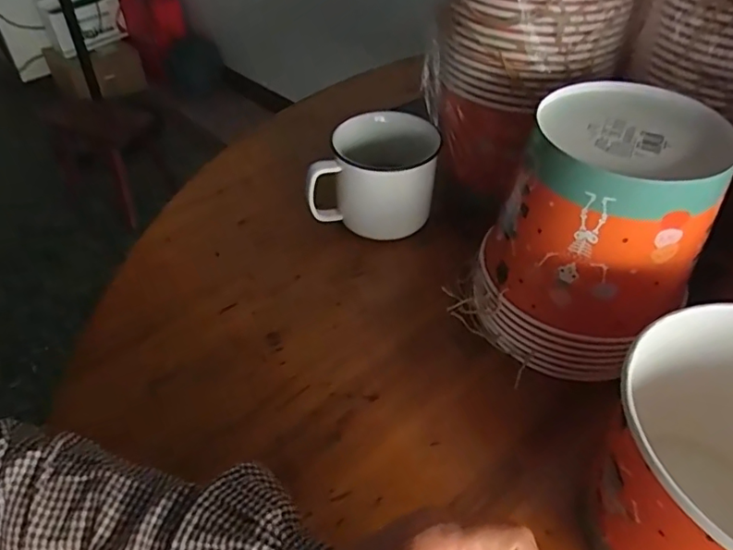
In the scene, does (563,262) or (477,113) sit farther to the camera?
(477,113)

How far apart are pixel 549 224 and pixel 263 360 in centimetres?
24.9

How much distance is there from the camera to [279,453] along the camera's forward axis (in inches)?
15.86

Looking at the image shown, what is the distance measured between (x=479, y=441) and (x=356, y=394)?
0.100 meters

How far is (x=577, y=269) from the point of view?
39.0 cm

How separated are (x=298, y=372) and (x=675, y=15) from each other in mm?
399

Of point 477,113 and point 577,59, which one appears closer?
point 577,59

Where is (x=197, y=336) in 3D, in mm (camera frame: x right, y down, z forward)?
(-147, 54, 473)

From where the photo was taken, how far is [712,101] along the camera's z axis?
1.425 feet

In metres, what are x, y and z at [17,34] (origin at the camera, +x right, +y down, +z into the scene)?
(-1.436, -0.987, 2.206)

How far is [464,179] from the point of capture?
55.3 centimetres

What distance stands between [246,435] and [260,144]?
1.312 feet

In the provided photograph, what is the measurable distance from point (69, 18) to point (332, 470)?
2.408 metres

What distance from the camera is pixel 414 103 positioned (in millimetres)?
750

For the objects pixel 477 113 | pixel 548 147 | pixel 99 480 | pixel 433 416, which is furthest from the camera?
pixel 477 113

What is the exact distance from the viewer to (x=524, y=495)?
0.386 m

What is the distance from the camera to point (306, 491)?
0.384m

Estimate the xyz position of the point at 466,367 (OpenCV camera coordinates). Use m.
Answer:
(0.082, 0.076, 0.457)

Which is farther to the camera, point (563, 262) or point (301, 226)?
point (301, 226)

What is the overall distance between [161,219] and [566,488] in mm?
460

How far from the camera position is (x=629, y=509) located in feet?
0.992

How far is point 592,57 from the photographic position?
464 mm

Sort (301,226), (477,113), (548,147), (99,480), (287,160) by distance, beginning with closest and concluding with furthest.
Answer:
1. (99,480)
2. (548,147)
3. (477,113)
4. (301,226)
5. (287,160)
